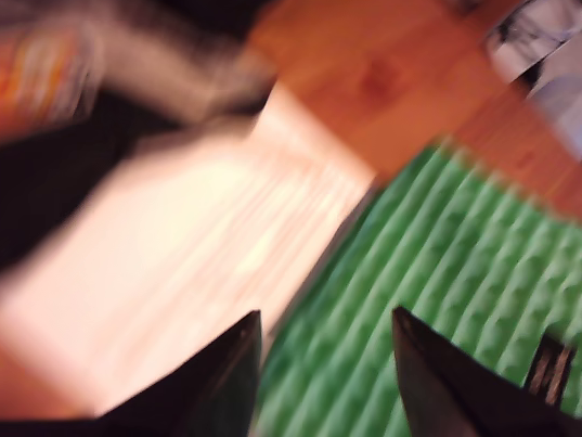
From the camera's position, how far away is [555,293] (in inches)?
11.21

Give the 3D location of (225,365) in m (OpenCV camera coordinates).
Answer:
(-0.013, 0.030, 0.100)

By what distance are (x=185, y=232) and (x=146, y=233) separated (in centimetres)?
2.0

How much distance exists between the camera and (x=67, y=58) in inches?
10.26

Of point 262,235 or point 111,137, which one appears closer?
point 111,137

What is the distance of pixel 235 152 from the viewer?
30.3 cm

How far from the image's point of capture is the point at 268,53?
34.4 centimetres

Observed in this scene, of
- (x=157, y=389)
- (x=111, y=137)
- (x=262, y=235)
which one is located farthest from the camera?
(x=262, y=235)

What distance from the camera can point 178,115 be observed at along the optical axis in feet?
0.935

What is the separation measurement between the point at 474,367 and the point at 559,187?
0.391 meters

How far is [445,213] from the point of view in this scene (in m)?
0.294

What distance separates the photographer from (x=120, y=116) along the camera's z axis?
263 mm

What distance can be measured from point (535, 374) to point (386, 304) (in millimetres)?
94

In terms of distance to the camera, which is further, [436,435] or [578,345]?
[578,345]

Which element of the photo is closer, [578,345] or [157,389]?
[157,389]

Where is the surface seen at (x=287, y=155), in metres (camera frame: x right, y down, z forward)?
(-0.002, -0.041, 0.318)

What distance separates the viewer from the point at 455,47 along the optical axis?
0.441 metres

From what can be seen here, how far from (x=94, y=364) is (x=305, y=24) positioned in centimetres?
27.4

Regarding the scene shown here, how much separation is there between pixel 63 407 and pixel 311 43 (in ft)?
0.926

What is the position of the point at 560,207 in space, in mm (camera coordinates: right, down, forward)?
(232, -9, 415)

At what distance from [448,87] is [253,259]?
246 mm

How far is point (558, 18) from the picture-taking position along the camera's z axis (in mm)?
1210

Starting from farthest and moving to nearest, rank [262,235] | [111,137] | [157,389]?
[262,235] → [111,137] → [157,389]
